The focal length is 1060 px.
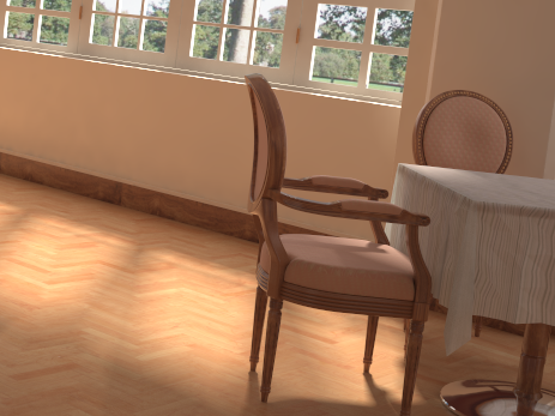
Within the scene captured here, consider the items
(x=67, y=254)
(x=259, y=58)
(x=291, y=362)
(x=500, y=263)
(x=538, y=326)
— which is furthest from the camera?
(x=259, y=58)

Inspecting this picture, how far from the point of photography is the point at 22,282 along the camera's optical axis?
4.08m

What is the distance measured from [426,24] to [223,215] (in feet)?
5.25

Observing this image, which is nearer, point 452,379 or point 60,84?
point 452,379

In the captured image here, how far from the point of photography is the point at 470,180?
3.30m

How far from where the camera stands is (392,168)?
197 inches

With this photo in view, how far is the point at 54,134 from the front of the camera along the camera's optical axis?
6412mm

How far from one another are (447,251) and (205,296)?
4.88 feet

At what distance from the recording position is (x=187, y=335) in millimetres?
3675

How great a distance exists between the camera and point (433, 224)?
10.2ft

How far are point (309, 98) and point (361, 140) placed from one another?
0.36 metres

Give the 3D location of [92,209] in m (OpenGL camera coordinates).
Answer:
(-1.03, -0.01, -5.87)

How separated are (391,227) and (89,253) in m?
1.69

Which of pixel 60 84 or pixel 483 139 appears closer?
pixel 483 139

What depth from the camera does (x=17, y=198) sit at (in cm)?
590

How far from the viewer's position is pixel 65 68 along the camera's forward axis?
6.33m

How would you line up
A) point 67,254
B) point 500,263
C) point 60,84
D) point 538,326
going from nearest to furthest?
point 500,263
point 538,326
point 67,254
point 60,84

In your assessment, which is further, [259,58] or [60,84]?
[60,84]

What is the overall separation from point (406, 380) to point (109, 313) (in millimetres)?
1232

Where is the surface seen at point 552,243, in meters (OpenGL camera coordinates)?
(0.72, -0.09, -2.86)

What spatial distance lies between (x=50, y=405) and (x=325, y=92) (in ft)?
9.54

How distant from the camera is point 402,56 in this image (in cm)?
513

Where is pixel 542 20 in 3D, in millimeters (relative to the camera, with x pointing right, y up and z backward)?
(1026, 728, -4169)
